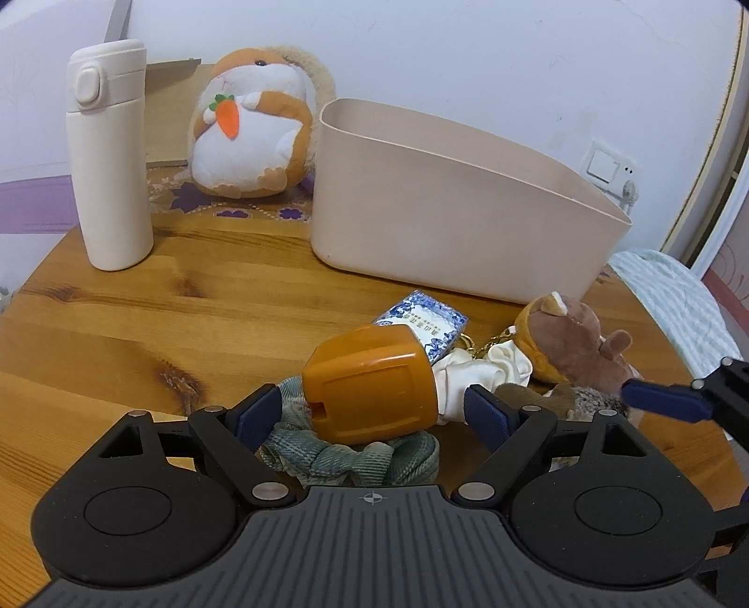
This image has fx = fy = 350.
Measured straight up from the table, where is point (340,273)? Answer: about 0.0 cm
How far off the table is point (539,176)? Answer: about 9.0 cm
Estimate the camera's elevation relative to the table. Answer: about 17.2 cm
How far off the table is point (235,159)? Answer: about 6.0 cm
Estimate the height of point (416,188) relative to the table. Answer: about 9.3 cm
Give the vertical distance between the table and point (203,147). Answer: about 6.6 cm
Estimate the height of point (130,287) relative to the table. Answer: about 0.0 cm
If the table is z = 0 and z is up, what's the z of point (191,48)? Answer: about 16.9 cm
